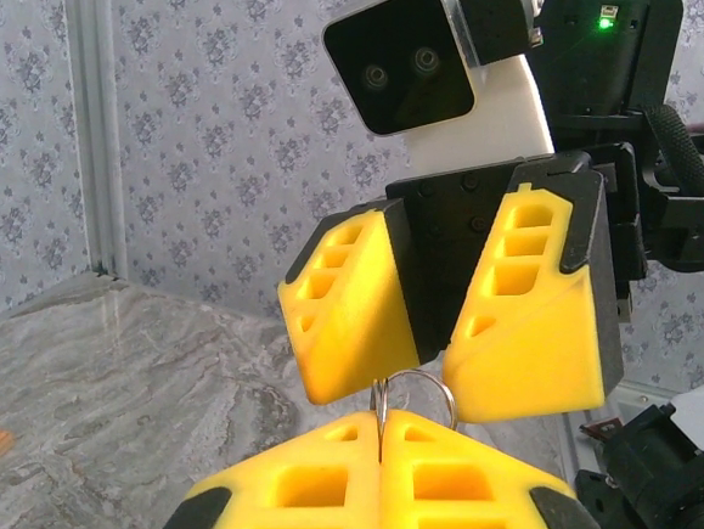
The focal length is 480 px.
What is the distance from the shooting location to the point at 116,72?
715 mm

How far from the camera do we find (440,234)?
0.560 ft

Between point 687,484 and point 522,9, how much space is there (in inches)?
13.71

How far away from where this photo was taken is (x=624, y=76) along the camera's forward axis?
0.644 feet

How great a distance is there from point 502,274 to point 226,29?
0.661 metres

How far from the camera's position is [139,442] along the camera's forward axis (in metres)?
0.473

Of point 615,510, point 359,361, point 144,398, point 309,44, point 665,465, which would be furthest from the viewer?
point 309,44

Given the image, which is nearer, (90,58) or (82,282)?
(90,58)

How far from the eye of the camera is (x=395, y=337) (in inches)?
6.04

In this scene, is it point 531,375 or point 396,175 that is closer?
point 531,375

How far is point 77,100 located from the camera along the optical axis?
2.329 feet

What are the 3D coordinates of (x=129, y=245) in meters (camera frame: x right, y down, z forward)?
(-0.379, -0.033, 0.825)

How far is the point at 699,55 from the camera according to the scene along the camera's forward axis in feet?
1.703

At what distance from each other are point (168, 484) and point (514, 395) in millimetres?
424

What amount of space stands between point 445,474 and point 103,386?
22.01 inches

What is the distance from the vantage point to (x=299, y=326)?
0.128m

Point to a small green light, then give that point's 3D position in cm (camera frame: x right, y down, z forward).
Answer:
[604,21], at (10.2, -9.8, 18.5)

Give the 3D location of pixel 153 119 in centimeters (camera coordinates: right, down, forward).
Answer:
(-29.9, -21.9, 72.9)
